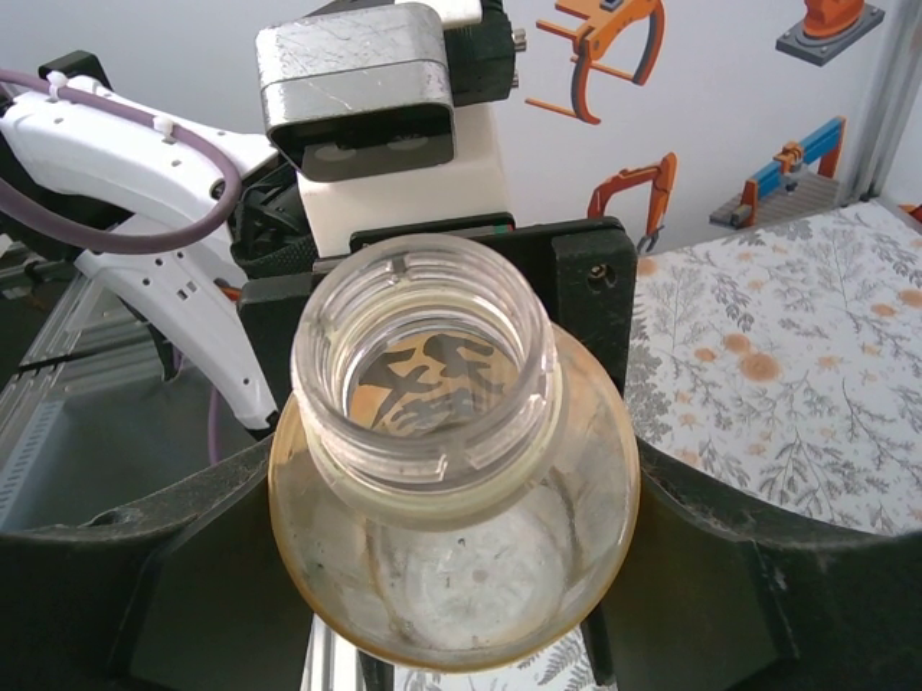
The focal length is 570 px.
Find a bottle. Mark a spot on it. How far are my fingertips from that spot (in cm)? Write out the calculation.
Where the fingertips would meet: pixel (457, 416), depth ≈ 14.9 cm
Bottle: pixel (455, 468), depth ≈ 8.3 cm
Ahead = object depth - fingertip depth = 8.3 - 14.9 = -6.6 cm
Right of the fingertips ≈ 0.1 cm
Down from the fingertips ≈ -0.1 cm
Total distance = √(ahead² + right² + down²) = √((-6.6)² + 0.1² + (-0.1)²) = 6.6 cm
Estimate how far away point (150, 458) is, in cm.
70.6
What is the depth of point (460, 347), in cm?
10.4
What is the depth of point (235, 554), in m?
0.081
